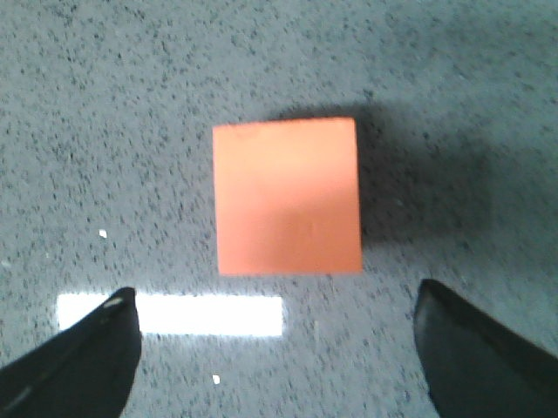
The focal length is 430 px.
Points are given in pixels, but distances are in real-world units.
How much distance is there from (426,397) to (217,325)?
0.12 metres

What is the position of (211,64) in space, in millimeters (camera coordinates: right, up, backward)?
(-36, 75, -242)

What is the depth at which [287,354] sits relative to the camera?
0.24 meters

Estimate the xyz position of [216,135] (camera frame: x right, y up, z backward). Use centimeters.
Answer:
(-2.5, 2.7, -18.1)

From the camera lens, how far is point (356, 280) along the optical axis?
0.23 metres

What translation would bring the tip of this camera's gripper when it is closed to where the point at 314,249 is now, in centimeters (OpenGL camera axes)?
(1.3, 1.1, -5.9)

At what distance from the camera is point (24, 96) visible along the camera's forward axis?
25.3cm

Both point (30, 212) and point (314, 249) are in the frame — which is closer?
point (314, 249)

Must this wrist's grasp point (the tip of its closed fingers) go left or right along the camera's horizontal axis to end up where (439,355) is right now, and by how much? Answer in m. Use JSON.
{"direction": "right", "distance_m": 0.035}

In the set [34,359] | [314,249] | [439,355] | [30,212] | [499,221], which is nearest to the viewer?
[34,359]

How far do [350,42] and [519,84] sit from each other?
9.0 cm

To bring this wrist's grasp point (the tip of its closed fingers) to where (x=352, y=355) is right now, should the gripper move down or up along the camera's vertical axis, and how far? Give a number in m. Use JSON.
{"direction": "down", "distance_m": 0.052}

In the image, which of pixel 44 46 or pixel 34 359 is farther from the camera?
pixel 44 46

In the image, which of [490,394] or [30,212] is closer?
[490,394]

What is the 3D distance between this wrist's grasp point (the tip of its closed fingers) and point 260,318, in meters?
0.13

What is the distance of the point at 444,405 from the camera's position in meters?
0.10

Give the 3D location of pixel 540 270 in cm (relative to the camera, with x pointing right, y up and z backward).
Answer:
(13.6, -3.7, -22.3)

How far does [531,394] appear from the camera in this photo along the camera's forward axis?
0.218ft

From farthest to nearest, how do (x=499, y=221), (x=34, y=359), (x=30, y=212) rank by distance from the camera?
1. (x=30, y=212)
2. (x=499, y=221)
3. (x=34, y=359)

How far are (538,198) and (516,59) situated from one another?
0.07 meters

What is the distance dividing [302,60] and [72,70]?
133 mm

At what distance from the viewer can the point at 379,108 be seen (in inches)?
9.15

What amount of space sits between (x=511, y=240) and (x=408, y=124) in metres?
0.08

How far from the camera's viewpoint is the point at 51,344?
0.08 m

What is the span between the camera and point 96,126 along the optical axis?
0.815ft

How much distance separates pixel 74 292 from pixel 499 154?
0.25 meters

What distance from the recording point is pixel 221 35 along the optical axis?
0.24 metres
